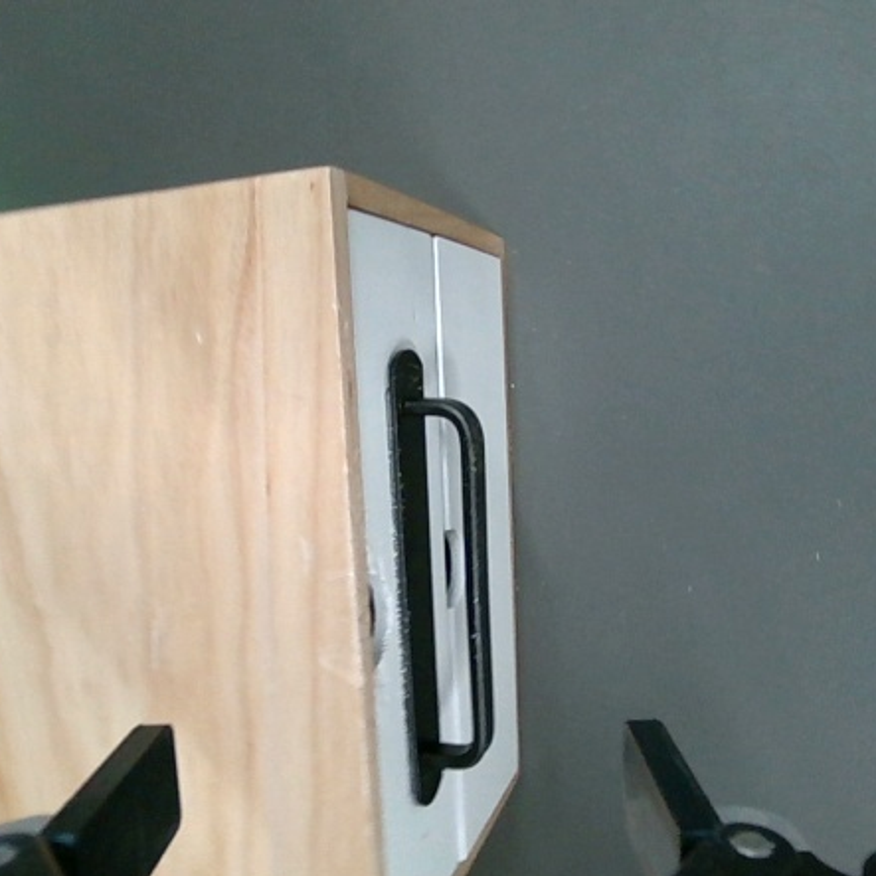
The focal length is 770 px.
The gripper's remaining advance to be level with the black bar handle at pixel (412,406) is 165 mm.
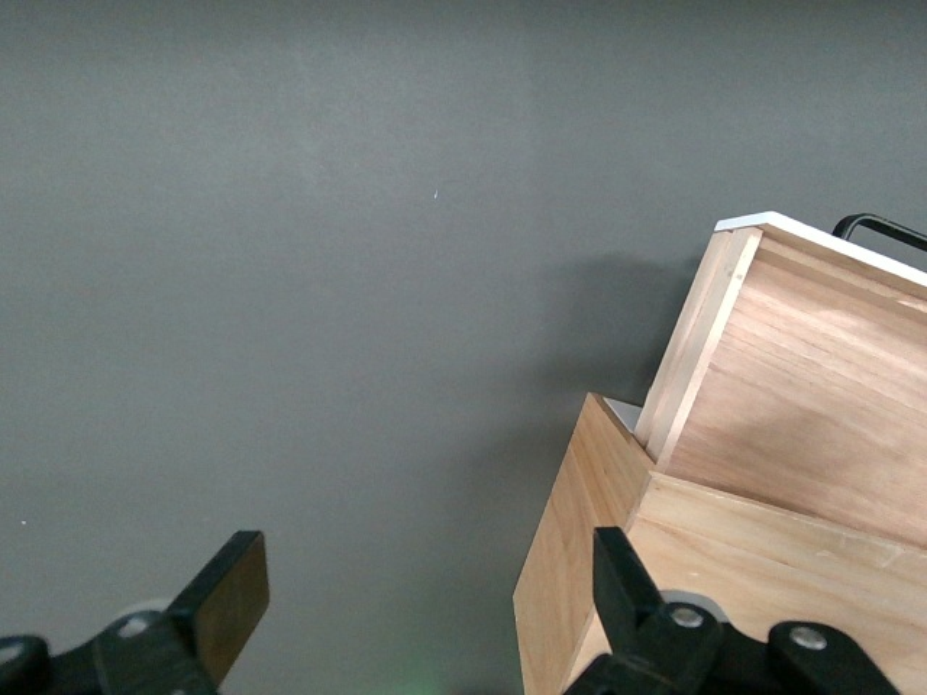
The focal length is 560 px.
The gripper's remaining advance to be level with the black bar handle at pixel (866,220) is 261 mm.
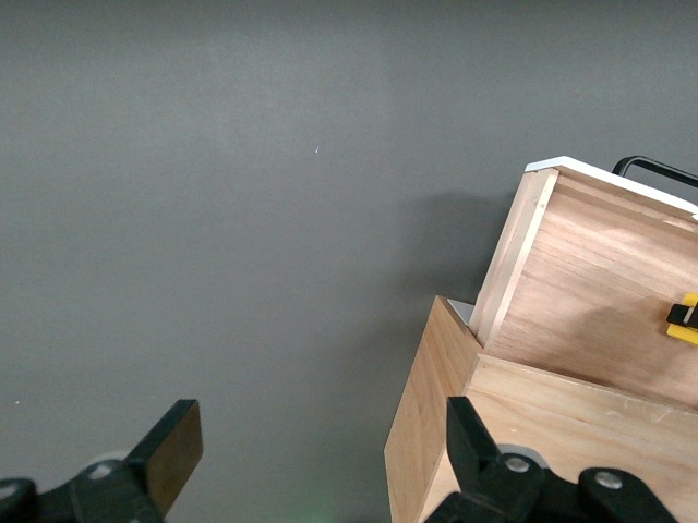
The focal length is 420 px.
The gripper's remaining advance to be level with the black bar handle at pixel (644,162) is 263 mm.
